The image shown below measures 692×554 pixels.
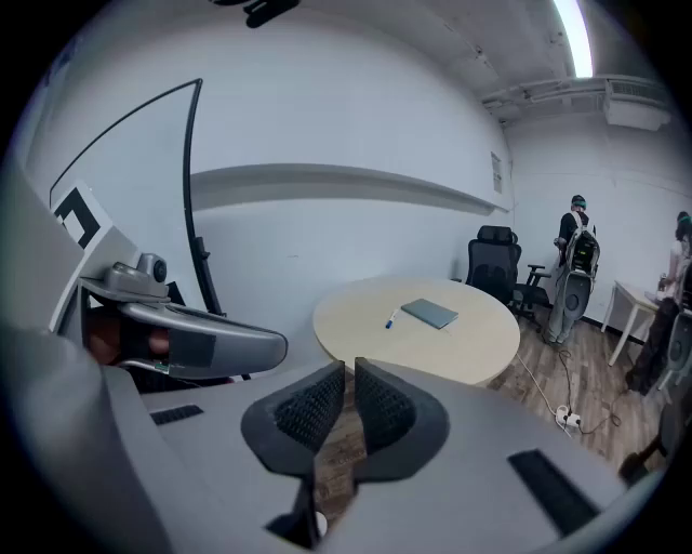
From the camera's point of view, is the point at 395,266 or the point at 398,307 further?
the point at 395,266

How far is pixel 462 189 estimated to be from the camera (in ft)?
4.595

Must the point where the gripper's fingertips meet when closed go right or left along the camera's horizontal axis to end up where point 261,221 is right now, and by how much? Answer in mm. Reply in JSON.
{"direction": "left", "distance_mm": 509}

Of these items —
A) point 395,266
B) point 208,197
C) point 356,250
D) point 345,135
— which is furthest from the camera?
point 395,266

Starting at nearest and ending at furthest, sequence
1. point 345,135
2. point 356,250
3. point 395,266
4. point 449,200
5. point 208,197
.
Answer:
1. point 208,197
2. point 345,135
3. point 356,250
4. point 395,266
5. point 449,200

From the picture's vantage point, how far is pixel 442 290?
3.143ft

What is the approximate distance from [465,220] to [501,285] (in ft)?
3.152

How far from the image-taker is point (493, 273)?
138.6cm

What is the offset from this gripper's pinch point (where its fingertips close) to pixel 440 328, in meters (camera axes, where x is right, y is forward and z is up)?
(0.375, 0.496, -0.157)

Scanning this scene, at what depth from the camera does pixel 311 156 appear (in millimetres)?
745

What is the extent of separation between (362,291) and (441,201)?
1356mm

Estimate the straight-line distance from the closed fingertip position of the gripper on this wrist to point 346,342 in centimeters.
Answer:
50.4

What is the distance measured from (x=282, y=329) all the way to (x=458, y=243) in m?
2.153

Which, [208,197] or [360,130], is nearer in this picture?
[208,197]

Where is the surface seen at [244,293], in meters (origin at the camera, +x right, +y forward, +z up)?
(-0.644, 0.893, -0.102)

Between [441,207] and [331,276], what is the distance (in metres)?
1.387

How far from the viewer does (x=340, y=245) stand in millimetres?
1111

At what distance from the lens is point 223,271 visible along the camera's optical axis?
0.808 meters

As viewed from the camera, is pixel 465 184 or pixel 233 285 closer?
pixel 233 285

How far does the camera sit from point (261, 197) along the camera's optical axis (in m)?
0.815

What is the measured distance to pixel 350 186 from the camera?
104.4 cm

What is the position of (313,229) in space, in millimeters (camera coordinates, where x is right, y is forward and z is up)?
(-238, 1002, 300)

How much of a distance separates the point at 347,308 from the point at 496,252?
1.675m

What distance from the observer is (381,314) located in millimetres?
749

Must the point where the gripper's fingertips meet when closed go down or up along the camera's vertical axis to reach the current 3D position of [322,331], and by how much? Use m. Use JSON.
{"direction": "down", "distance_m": 0.170}

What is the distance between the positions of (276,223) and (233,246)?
0.283 m

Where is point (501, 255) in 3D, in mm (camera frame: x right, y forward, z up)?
(1547, 1320, 218)
